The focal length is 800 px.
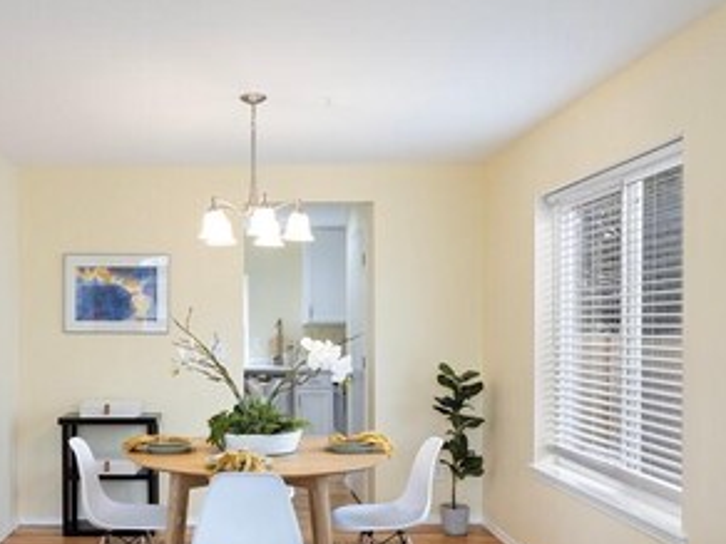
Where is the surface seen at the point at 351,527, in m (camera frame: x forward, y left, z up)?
(3.45, 0.05, -1.12)

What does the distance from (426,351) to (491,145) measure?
1339 millimetres

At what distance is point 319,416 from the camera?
23.6ft

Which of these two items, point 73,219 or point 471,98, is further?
point 73,219

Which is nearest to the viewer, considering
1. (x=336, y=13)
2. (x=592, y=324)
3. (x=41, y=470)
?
(x=336, y=13)

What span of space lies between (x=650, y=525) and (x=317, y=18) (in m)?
2.22

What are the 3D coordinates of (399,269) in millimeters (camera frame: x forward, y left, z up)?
(5309, -208, 4)

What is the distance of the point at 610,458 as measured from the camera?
3855 millimetres

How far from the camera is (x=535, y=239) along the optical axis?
4544 millimetres

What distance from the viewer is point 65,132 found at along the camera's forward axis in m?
4.12

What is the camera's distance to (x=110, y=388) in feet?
16.3

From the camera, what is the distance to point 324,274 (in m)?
7.67

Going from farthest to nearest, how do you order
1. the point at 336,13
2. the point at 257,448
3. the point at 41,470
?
the point at 41,470, the point at 257,448, the point at 336,13

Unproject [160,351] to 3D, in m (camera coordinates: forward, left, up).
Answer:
(5.04, 1.31, -0.51)

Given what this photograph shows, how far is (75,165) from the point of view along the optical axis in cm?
495

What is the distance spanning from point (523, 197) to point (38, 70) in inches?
107

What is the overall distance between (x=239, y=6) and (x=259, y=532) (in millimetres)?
1761

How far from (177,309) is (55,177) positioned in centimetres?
116

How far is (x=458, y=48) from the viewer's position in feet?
10.3

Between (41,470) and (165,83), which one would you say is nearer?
(165,83)

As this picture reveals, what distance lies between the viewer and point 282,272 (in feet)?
25.9

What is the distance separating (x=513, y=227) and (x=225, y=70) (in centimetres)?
224

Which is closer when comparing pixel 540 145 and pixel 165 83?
pixel 165 83
